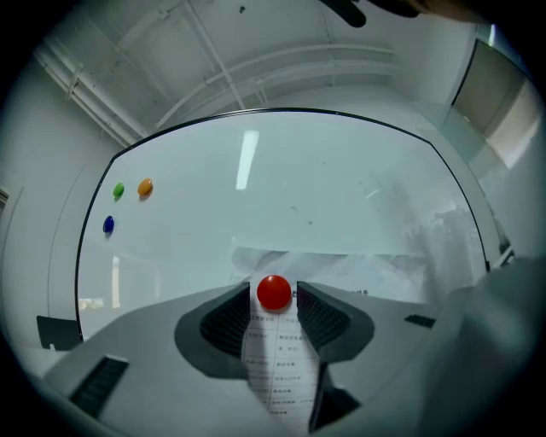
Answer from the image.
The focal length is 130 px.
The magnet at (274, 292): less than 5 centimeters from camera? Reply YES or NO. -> NO
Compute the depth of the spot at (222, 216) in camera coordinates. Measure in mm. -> about 134 millimeters
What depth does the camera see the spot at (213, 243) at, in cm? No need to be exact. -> about 12 centimeters
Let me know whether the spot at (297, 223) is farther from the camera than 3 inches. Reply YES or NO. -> YES
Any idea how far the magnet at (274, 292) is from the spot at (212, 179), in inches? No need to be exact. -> about 6 inches
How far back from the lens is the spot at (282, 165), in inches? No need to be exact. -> about 7 inches
